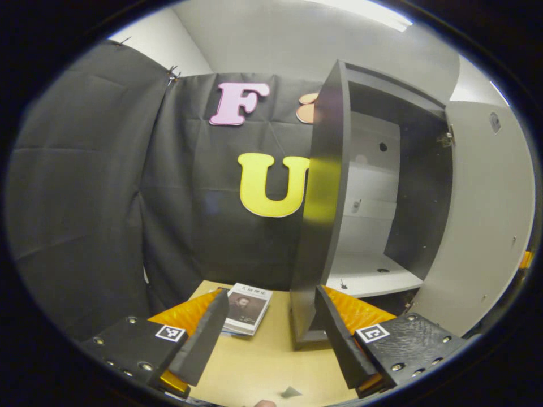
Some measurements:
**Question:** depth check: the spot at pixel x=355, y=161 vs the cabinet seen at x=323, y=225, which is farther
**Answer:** the spot at pixel x=355, y=161

